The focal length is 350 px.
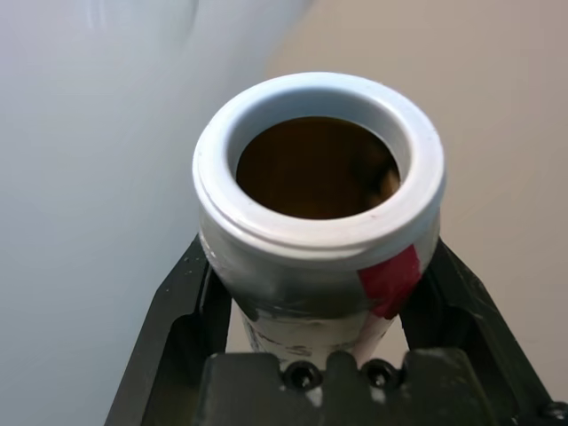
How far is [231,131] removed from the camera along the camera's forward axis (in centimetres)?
7.7

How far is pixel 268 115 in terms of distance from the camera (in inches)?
3.29

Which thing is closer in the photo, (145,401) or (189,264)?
(145,401)

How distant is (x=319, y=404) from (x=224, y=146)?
0.170 feet

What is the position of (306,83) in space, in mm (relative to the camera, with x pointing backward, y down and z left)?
(-82, -31, -5)

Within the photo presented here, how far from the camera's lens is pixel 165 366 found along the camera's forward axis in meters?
0.07

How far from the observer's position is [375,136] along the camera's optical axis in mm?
85

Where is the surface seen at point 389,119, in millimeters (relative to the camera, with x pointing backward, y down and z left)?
(-78, -21, -23)

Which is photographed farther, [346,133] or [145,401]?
[346,133]

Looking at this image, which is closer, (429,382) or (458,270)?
(429,382)

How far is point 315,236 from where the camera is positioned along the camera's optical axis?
6.0cm

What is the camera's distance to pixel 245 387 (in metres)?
0.06

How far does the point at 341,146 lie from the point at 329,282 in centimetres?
4.2

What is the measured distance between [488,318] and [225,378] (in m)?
0.06

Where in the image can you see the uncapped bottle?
(315,204)

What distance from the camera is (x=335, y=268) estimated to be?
6.2 cm

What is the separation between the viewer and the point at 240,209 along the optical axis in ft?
0.21

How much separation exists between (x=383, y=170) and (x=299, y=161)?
0.075 ft
